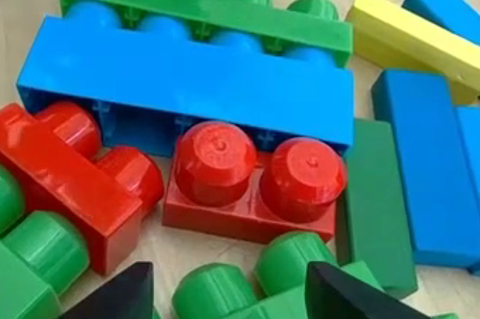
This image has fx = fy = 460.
1. Assess: does a 3cm forward motion of the gripper leave the fingertips short of the red two-stud block at [237, 199]?
yes
2. Would the gripper come within 2cm of the red two-stud block at [237, 199] if it went straight ahead?
yes
